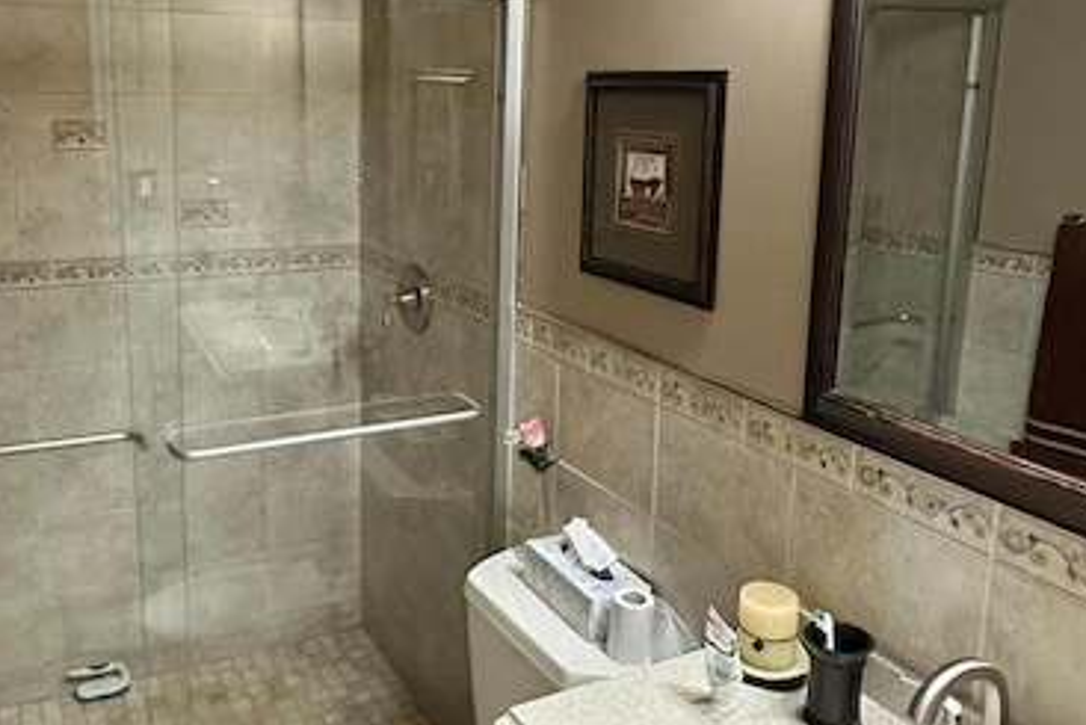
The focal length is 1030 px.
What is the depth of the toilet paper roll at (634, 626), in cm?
152.9
